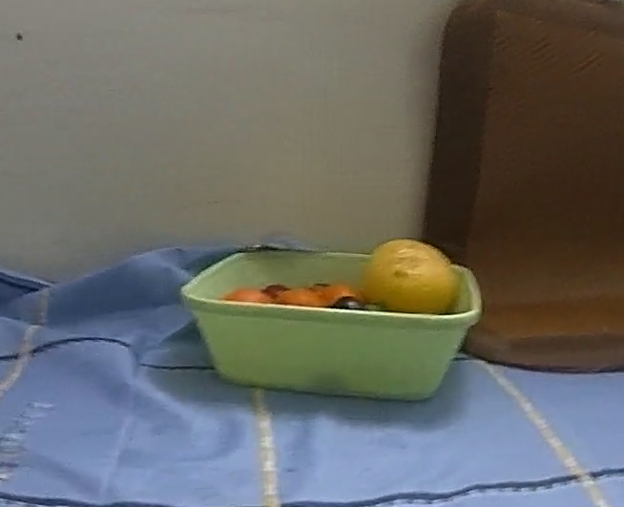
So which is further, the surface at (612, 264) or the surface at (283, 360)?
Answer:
surface at (612, 264)
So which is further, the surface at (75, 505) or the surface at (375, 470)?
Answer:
surface at (375, 470)
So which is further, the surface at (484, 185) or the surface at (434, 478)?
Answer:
surface at (484, 185)
